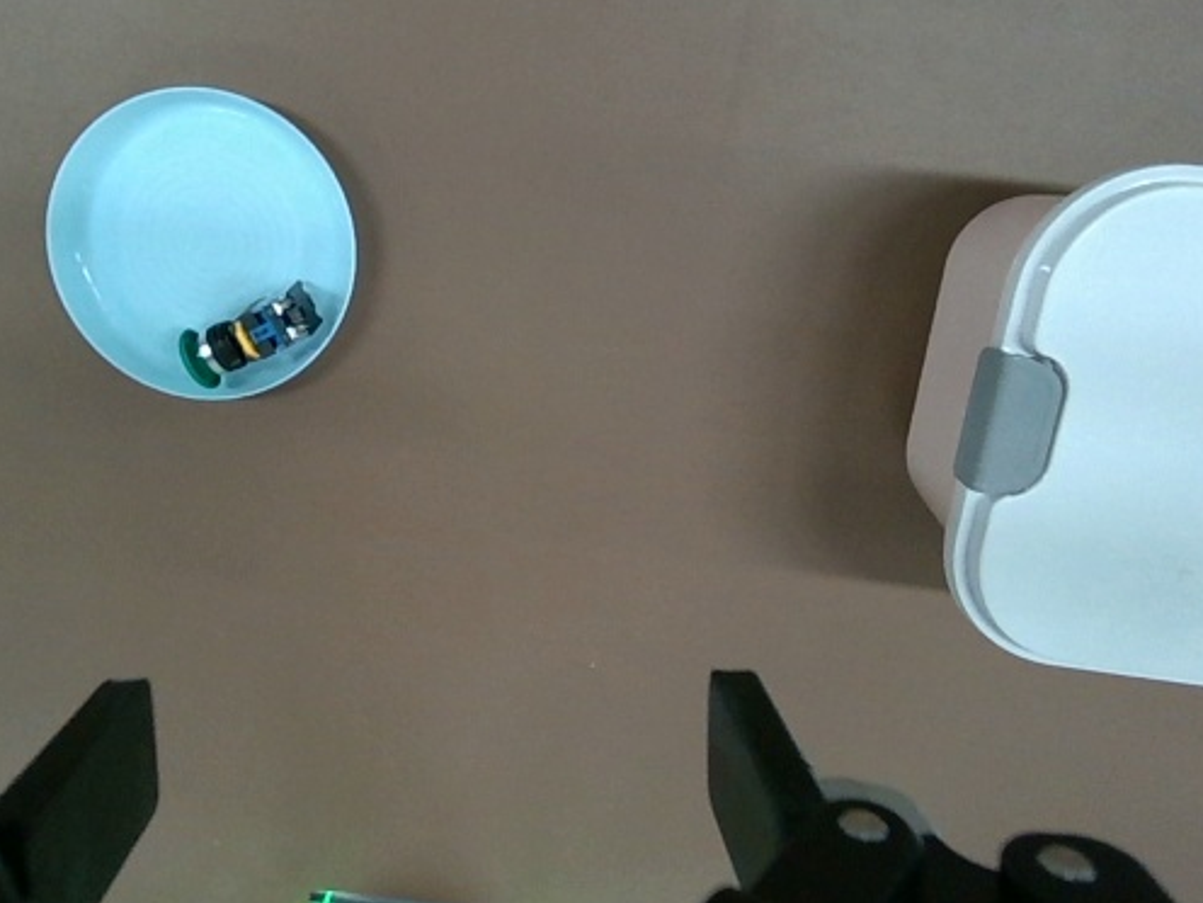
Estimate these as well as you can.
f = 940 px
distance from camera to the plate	55.9 cm
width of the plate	18.6 cm
